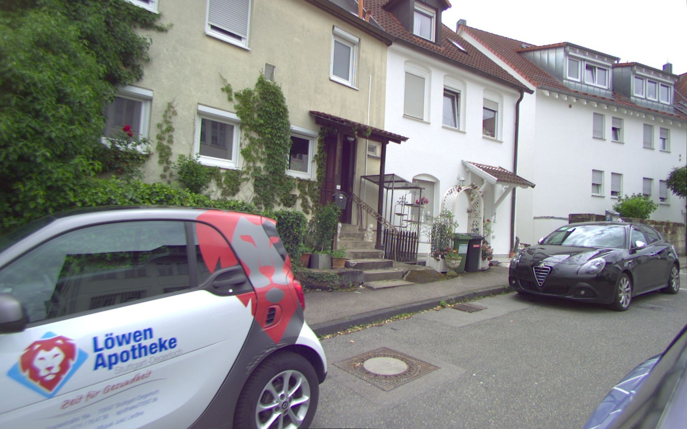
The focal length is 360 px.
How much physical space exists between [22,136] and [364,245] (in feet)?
19.4

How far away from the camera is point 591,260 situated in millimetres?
5684

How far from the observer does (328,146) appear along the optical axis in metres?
8.87

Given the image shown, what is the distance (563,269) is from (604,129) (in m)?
15.7

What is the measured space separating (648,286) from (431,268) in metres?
3.85

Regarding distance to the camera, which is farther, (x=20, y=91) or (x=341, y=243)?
(x=341, y=243)

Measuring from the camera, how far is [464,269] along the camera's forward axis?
851cm

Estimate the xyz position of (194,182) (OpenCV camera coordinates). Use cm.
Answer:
(-253, -47, 620)

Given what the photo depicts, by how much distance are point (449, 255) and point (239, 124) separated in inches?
209

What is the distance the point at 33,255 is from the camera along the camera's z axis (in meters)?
1.60

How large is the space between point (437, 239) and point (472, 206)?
4.71ft

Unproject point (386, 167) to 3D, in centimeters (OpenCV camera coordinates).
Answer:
(130, -113, 968)

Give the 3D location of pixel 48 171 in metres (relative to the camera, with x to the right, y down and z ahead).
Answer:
(-3.25, -0.42, 3.97)

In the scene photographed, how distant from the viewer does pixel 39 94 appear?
153 inches

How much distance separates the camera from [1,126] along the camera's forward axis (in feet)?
11.7

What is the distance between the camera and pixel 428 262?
8527mm

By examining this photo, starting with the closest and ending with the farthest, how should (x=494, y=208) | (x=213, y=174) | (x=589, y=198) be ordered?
(x=213, y=174)
(x=494, y=208)
(x=589, y=198)

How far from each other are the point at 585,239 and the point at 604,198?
11987mm

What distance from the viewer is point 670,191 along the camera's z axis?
18.9 metres

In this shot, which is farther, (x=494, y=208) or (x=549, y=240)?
(x=494, y=208)

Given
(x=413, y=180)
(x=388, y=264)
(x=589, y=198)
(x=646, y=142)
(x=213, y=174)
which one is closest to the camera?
(x=213, y=174)

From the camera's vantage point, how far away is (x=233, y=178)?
7.05 metres

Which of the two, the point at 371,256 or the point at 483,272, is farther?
the point at 483,272
